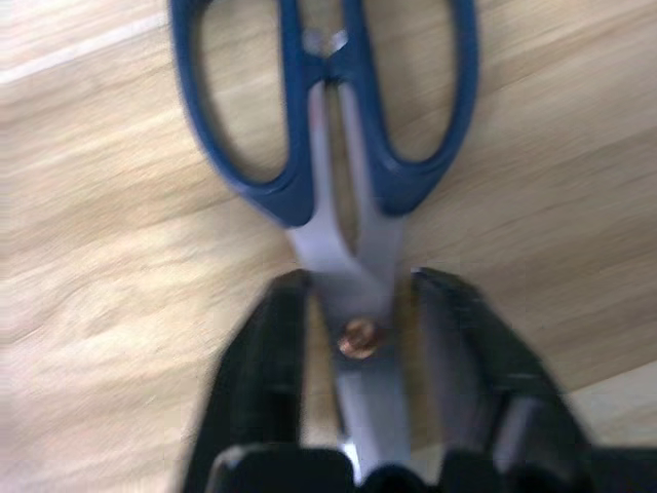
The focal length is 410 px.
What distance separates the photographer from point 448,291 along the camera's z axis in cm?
9.5

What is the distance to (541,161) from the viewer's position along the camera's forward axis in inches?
4.44

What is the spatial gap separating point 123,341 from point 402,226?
0.089 metres

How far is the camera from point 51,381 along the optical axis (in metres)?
0.121

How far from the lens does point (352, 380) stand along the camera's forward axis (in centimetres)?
10.7

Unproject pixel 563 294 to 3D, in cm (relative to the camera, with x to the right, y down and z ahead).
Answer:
(6.6, 1.3, 11.3)

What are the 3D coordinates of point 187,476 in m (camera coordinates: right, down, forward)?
(-0.022, 0.035, 0.062)

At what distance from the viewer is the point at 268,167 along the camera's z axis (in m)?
0.114

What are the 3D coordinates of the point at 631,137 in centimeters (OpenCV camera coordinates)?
(8.5, -3.1, 11.2)

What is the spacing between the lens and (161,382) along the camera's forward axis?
0.394 feet

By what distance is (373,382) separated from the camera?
0.351 feet

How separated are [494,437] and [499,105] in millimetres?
86

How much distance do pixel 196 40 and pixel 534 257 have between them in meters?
0.114

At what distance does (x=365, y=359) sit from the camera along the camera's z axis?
10.7 centimetres

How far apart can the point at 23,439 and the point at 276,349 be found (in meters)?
0.104

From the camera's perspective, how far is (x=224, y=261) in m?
0.118

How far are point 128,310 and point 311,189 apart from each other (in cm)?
6.6
